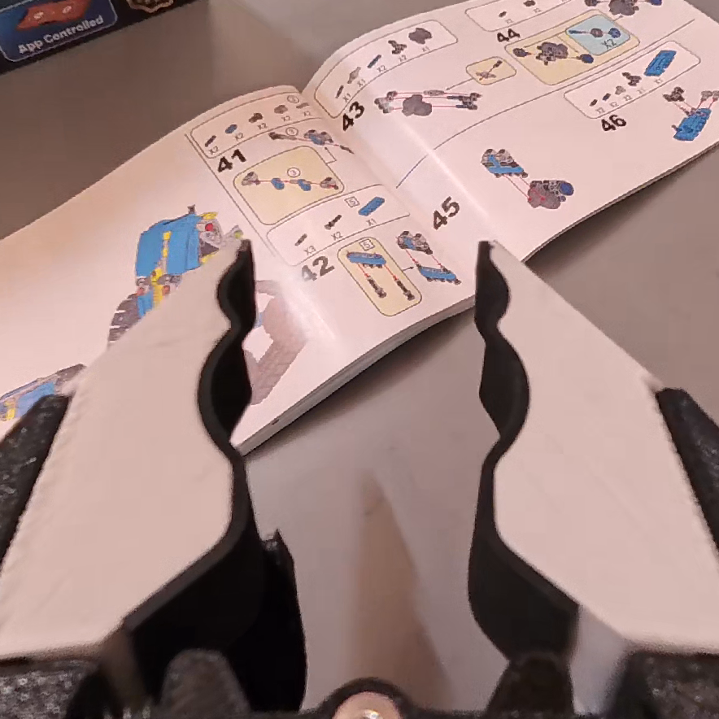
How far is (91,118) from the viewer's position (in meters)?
0.283

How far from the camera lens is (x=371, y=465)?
0.214 meters

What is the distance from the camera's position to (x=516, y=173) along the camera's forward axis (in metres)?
0.241

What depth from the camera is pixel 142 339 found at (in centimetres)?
10.4

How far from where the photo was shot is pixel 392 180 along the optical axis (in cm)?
25.4

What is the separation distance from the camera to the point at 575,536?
0.073m

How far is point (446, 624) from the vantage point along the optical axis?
0.194 meters

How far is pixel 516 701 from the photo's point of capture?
6.0 centimetres

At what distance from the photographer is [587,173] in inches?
9.59
